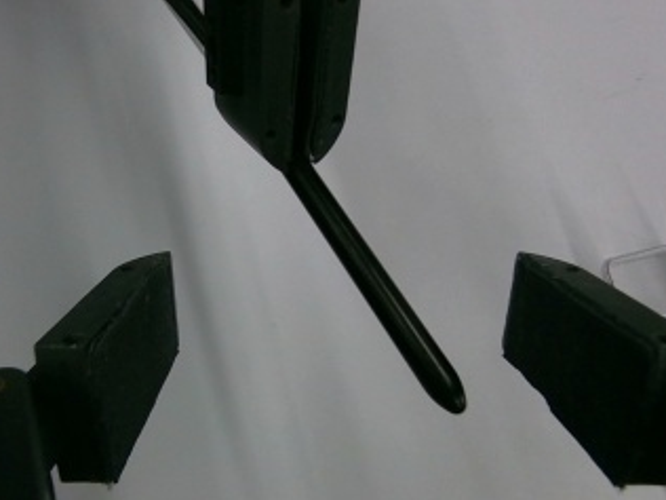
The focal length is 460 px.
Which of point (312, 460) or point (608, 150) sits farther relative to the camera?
point (608, 150)

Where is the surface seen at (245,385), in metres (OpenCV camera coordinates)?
(-0.036, 0.055, 0.186)

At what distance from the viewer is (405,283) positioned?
22.5 centimetres

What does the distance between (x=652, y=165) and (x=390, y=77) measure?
0.19m

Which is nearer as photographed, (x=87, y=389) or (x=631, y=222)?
(x=87, y=389)

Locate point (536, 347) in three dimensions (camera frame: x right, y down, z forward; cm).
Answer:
(3.8, 1.8, 9.0)

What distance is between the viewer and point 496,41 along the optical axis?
0.29m

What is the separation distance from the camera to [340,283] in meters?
0.21

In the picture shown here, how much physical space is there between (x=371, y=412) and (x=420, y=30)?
0.21 m

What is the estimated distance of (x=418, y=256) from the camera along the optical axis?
231 mm

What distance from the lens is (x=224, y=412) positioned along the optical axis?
0.591ft

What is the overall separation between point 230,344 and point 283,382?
2.7cm

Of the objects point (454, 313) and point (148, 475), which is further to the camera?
point (454, 313)

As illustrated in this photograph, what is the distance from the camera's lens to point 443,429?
0.21 m

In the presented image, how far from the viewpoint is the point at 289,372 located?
194 millimetres

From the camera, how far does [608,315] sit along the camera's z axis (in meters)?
0.07

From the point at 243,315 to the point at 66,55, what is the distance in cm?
13.9

